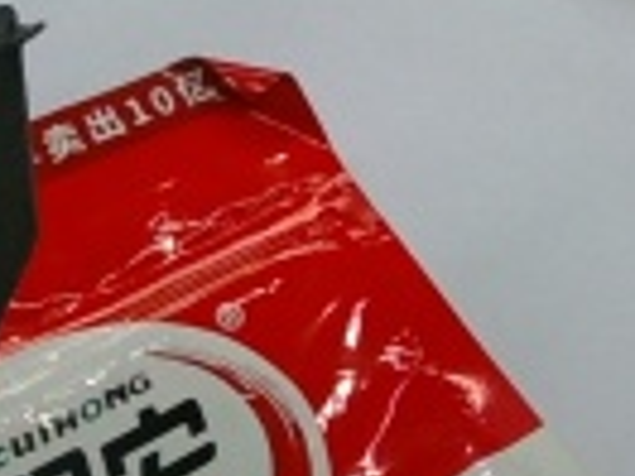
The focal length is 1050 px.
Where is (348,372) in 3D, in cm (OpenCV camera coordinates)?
(0.6, 2.4, 19.6)

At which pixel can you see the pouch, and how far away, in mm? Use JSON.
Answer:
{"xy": [242, 463], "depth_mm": 185}

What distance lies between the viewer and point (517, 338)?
0.209 m

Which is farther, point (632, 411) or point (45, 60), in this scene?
point (45, 60)

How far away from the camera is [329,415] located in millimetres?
192

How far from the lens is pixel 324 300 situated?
203 millimetres

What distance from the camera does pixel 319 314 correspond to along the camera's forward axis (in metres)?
0.202

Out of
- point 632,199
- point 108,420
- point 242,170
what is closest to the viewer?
point 108,420

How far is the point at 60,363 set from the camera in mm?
188

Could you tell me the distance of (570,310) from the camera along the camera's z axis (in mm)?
214

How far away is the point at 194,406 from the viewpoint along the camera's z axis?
189 millimetres

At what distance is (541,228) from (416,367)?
48 millimetres

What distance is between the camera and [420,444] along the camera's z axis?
0.190 m

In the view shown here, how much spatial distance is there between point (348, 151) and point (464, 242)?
0.110 ft

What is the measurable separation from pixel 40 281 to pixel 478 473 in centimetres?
8.6

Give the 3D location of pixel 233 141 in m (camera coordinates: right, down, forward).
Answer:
(-0.017, -0.020, 0.214)

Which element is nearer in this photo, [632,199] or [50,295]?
[50,295]

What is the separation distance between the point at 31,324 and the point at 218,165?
49 mm
